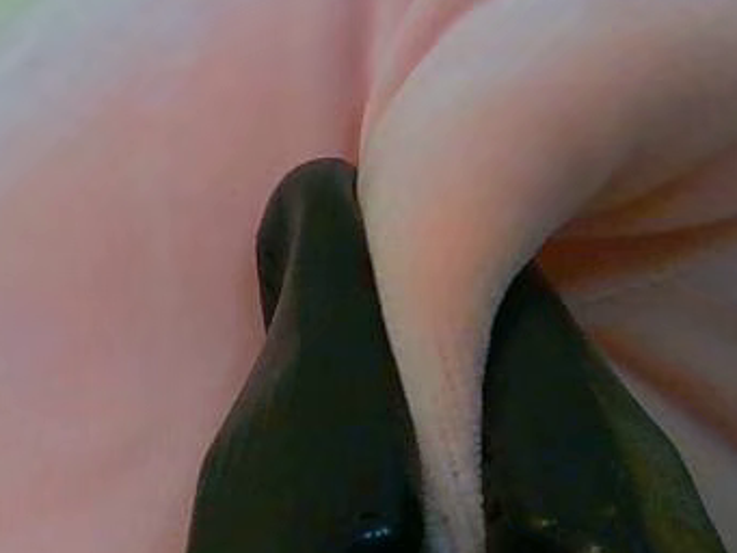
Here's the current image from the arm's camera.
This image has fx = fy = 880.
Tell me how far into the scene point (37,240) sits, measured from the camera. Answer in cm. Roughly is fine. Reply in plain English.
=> From where the picture was taken, point (37,240) is about 11 centimetres away.
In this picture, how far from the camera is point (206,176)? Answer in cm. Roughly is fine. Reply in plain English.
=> The distance from the camera to point (206,176) is 11 centimetres.
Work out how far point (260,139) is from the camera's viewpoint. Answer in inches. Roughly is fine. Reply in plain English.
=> Seen from the camera, point (260,139) lies at a depth of 4 inches.
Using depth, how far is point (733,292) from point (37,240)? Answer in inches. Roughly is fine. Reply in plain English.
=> A straight line from point (733,292) to point (37,240) would be 3 inches long.
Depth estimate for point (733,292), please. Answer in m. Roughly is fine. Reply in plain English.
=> Seen from the camera, point (733,292) lies at a depth of 0.11 metres.
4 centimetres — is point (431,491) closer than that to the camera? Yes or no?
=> No.
